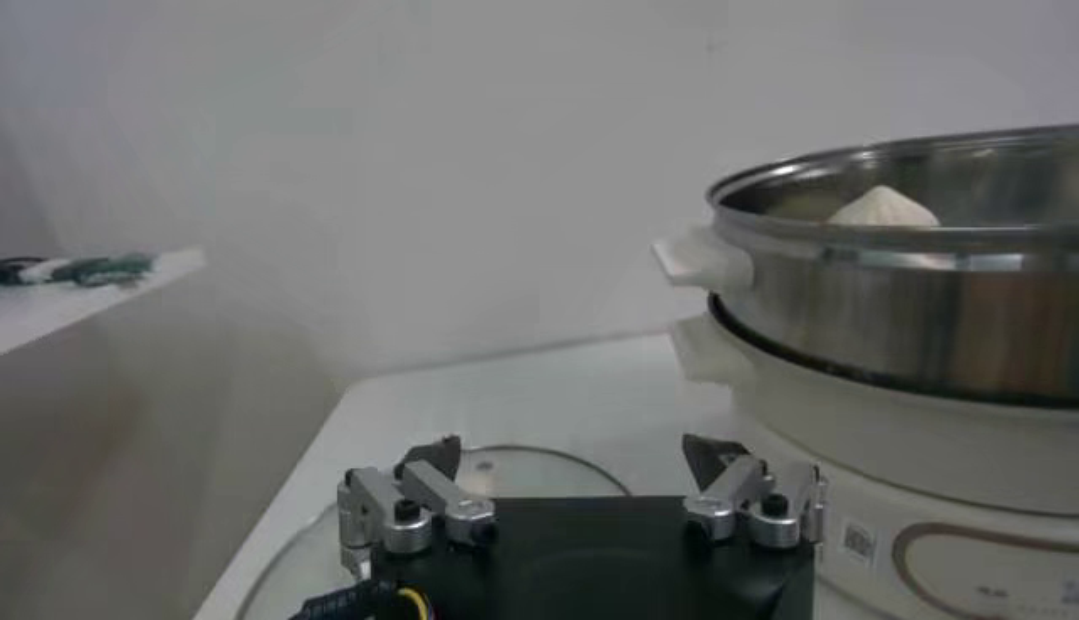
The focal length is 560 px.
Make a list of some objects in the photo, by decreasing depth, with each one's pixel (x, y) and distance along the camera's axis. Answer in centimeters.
white electric steamer pot: [931, 378]; 23.1 cm
stainless steel steamer basket: [983, 305]; 21.2 cm

